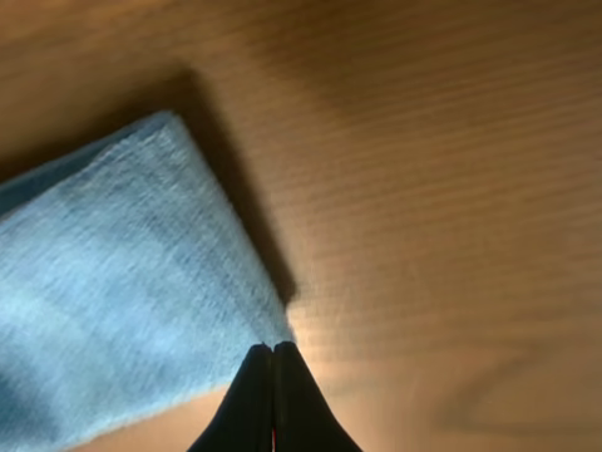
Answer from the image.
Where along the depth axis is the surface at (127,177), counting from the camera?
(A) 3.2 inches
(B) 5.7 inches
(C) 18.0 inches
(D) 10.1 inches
B
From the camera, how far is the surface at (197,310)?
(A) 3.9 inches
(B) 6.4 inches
B
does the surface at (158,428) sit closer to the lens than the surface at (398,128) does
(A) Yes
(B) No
B
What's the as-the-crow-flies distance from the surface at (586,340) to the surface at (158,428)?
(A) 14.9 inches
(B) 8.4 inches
B
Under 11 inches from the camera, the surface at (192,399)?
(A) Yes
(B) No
A
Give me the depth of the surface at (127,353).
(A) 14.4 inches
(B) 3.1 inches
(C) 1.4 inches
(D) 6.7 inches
D
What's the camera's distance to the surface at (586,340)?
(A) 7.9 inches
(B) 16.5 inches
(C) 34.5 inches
A
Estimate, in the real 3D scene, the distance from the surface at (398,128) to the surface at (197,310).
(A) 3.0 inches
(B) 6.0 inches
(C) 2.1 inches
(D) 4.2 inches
D
